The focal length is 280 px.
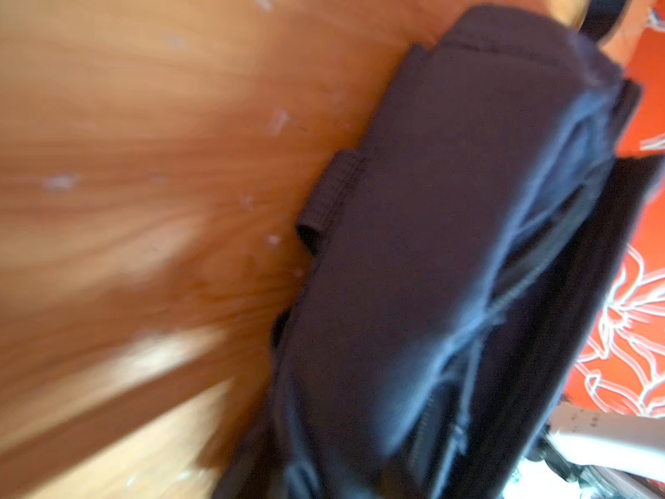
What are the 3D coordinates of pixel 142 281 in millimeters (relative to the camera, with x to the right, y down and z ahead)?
(-44, 7, 64)

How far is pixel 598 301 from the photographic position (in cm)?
8.6

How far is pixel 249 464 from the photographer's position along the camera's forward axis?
2.82 inches

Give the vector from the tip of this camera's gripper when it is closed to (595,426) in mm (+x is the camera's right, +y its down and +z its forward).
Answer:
(360, 176, 299)

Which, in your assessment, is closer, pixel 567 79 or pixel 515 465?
pixel 567 79

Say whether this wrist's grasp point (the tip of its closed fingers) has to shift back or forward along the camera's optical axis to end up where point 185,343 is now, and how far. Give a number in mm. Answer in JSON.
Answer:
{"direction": "back", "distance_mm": 18}

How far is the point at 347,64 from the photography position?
0.08 meters

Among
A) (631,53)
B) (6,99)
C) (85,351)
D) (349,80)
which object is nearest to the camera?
(6,99)

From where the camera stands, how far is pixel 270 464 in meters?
0.08

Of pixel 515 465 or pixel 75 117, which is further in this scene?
pixel 515 465

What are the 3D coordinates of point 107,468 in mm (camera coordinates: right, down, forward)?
(-60, 55, 75)

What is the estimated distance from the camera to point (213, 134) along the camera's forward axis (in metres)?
0.06

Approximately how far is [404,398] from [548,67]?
0.272ft

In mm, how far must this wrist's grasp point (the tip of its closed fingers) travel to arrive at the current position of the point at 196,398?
41

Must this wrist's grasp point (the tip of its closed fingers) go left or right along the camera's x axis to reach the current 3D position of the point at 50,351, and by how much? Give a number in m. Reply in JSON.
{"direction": "left", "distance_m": 0.055}

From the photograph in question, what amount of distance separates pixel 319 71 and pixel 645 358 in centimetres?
90.5

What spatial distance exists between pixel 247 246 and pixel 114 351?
0.126 feet

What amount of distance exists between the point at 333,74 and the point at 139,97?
50 mm

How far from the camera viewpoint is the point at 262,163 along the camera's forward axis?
0.241 ft

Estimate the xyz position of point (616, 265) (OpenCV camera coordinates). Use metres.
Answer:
(0.083, 0.004, 0.084)

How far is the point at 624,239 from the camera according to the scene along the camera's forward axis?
82 millimetres

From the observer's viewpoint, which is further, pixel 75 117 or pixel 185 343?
pixel 185 343

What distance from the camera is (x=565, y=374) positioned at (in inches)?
3.52

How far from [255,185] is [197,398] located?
0.07 meters

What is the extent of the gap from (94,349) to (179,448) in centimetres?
4.8

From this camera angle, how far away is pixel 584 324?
8.7 cm

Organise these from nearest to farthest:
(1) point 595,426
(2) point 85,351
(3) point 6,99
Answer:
1. (3) point 6,99
2. (2) point 85,351
3. (1) point 595,426
